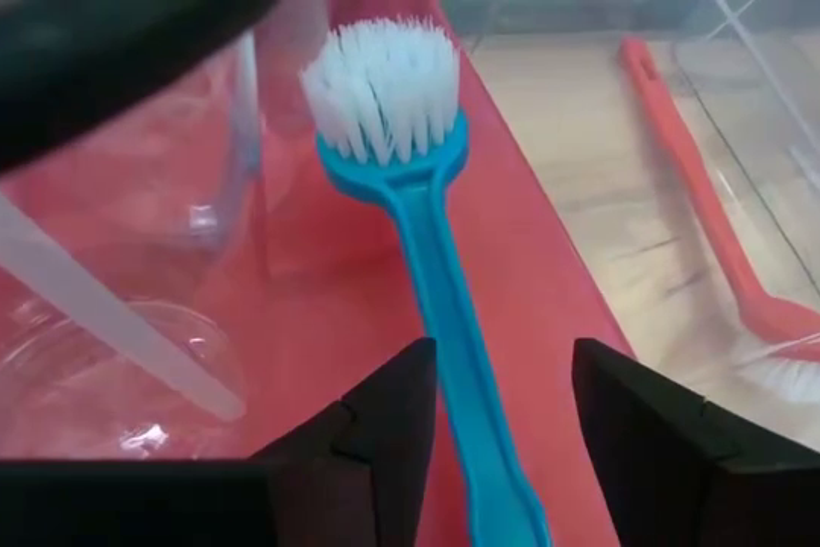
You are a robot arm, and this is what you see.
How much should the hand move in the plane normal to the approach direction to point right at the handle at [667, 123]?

Right by 9.2 cm; up by 4.4 cm.

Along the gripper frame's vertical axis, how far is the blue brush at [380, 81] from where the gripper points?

Up by 5.9 cm.

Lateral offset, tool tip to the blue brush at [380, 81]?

Left by 2.9 cm.

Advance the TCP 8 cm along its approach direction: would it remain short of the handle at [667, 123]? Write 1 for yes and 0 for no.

1

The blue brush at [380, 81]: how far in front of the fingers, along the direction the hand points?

2.6 cm.

